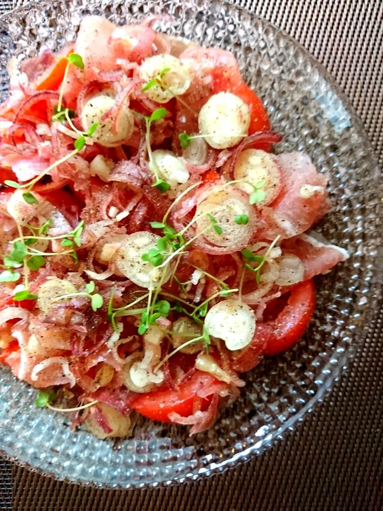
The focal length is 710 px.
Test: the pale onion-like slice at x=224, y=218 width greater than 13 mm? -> Yes
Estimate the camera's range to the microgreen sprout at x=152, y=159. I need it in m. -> Looks like 0.35 m.
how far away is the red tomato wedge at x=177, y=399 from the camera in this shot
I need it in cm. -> That's 37 cm.
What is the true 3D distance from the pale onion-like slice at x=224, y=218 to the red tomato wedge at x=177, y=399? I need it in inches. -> Looks like 4 in.
